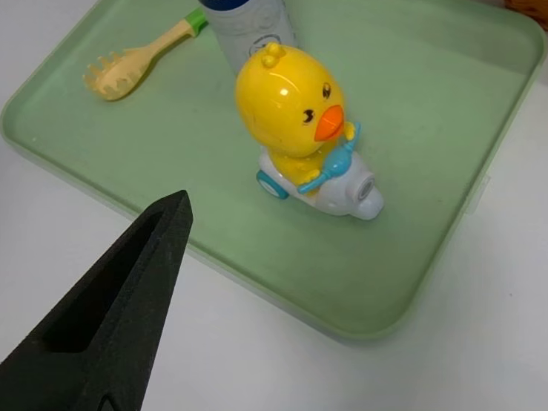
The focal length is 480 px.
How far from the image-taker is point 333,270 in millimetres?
305

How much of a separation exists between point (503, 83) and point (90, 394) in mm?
341

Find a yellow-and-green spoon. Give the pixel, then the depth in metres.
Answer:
(139, 57), 0.419 metres

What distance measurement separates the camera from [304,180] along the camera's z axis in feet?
0.925

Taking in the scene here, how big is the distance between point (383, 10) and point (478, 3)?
0.245ft

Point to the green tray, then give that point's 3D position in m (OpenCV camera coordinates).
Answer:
[446, 104], at (0.123, -0.072, 0.335)

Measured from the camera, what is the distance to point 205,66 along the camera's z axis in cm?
41.3

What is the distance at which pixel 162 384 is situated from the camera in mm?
307

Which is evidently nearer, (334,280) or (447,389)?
(447,389)

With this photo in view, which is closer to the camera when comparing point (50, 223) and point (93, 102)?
point (50, 223)

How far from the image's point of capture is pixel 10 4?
1.727 feet

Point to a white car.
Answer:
(339, 195)

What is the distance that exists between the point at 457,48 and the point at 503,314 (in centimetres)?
20.2

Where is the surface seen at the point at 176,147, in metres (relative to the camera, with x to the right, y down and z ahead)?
(-0.073, -0.044, 0.384)

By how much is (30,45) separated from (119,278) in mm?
473

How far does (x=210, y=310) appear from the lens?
320 mm

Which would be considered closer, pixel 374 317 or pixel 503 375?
pixel 503 375

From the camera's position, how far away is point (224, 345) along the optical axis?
0.307 metres

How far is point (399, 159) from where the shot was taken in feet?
1.072

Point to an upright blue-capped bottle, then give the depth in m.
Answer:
[239,1], 0.281 m

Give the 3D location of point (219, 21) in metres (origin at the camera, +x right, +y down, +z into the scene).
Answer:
(-0.031, -0.108, 0.295)
